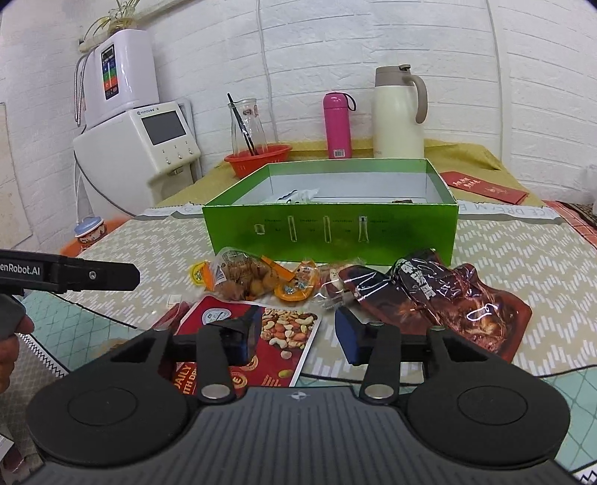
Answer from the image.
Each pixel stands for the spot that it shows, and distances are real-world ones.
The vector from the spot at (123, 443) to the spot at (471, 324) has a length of 20.9 cm.
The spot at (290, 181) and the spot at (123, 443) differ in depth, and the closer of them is the spot at (123, 443).
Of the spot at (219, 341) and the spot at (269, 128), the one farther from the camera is the spot at (269, 128).
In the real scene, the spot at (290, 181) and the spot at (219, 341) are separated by 42.8 cm, point to point.
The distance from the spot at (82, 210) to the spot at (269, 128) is 82.5 cm.
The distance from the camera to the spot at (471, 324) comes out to 16.9 cm.
